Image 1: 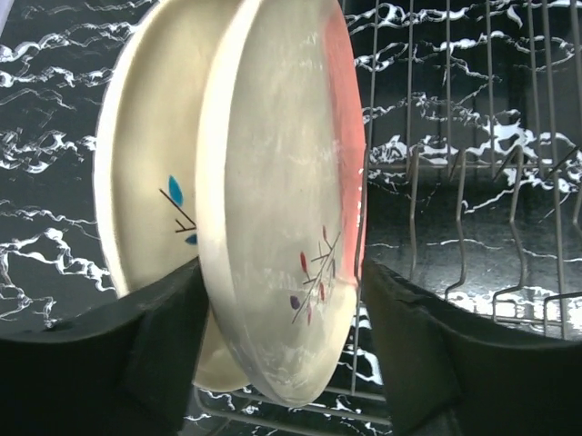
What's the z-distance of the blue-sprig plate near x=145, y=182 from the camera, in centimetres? 12.9 cm
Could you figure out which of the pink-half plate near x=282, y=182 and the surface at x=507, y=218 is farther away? the surface at x=507, y=218
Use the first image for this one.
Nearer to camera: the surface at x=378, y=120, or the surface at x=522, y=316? the surface at x=522, y=316
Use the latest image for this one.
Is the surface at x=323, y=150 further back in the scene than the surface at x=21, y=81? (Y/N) N
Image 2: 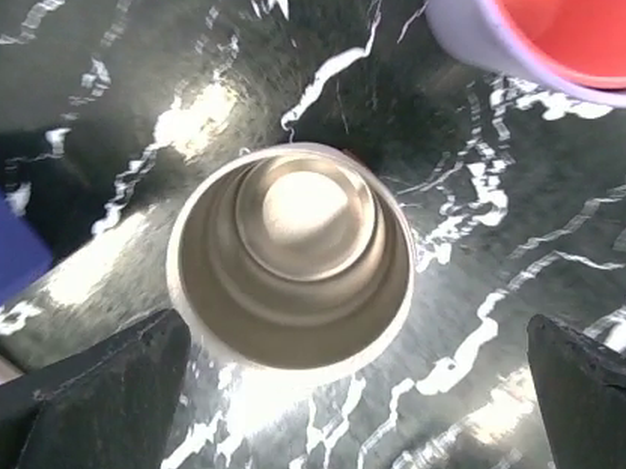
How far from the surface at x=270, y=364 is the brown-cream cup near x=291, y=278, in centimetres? 6.2 cm
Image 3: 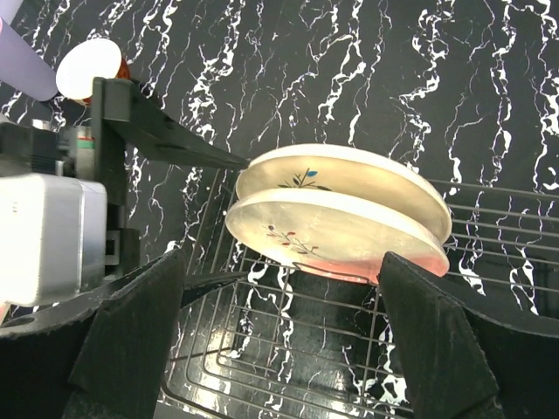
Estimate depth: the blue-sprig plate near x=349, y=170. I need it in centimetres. 27.0 cm
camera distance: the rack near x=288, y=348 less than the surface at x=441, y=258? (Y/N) N
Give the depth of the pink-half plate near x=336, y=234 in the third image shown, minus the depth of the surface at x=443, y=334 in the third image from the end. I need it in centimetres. 23.0 cm
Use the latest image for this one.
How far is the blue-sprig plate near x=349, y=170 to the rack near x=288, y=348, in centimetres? 24.9 cm
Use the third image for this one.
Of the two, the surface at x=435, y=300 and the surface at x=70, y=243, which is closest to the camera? the surface at x=435, y=300
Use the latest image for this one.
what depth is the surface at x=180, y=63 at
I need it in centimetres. 59.0 cm
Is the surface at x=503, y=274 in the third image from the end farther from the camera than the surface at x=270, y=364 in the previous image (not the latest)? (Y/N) Y
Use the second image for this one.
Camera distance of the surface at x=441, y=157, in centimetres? 26.9 cm
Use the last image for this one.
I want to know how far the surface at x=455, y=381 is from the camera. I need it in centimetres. 8.3 cm
